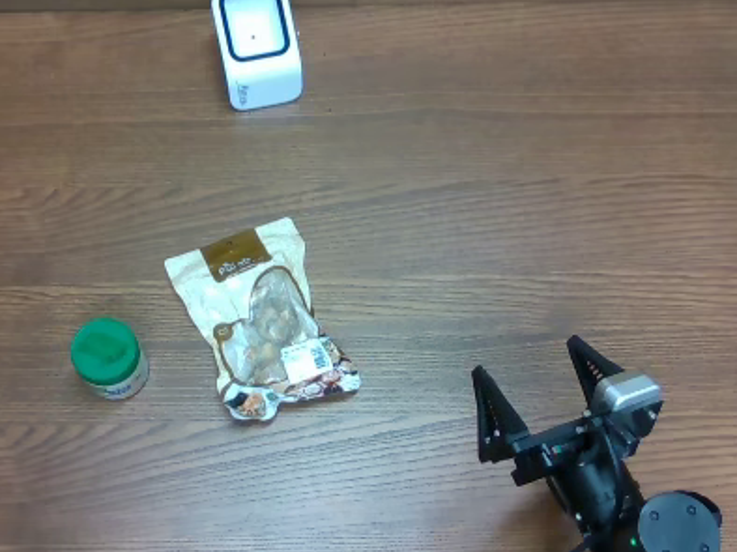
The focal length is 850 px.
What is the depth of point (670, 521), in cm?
59.4
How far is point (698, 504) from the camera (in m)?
0.598
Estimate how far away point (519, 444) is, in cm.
67.7
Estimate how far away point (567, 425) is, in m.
0.688
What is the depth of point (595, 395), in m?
0.759
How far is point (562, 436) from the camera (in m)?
0.683
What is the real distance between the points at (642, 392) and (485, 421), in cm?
13.0
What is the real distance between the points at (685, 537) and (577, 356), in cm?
20.8
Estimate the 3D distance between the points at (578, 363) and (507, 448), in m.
0.135
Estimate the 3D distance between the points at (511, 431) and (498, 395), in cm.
3.8
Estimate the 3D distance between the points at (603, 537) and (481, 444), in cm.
12.1
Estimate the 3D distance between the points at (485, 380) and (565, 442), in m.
0.082
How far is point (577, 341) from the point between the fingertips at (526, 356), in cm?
4.7
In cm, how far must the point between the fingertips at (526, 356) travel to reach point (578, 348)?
4.8
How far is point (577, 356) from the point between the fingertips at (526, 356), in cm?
4.9
